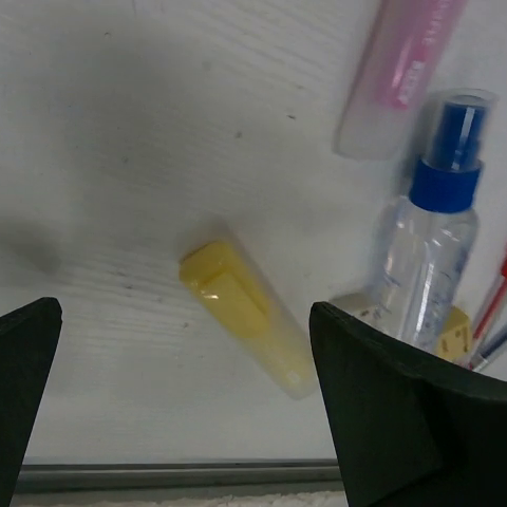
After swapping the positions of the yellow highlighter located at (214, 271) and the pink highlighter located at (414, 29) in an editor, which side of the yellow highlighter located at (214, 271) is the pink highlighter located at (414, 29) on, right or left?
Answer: Left
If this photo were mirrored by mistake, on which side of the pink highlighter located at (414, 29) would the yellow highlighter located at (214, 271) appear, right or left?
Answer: Right
